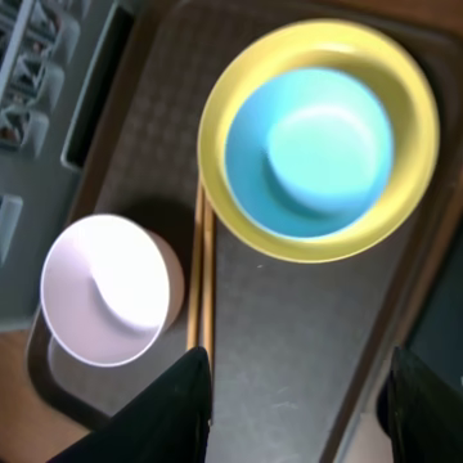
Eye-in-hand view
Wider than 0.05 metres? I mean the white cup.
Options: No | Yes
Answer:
Yes
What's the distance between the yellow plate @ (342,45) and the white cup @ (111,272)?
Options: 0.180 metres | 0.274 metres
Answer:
0.274 metres
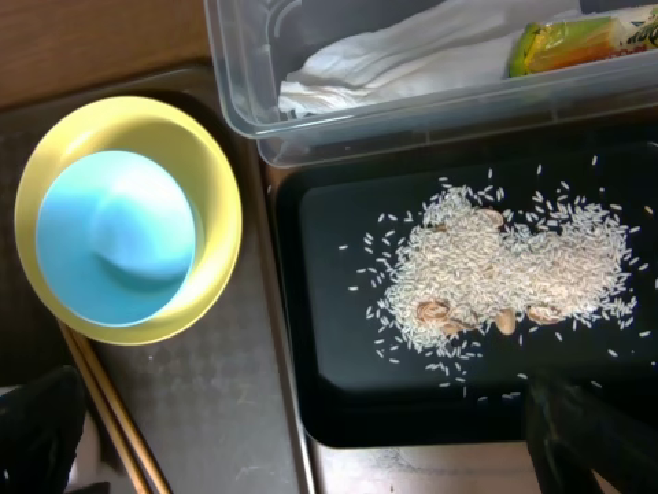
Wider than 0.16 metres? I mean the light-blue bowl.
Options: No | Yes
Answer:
No
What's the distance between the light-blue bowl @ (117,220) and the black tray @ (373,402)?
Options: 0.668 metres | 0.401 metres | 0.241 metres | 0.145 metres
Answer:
0.241 metres
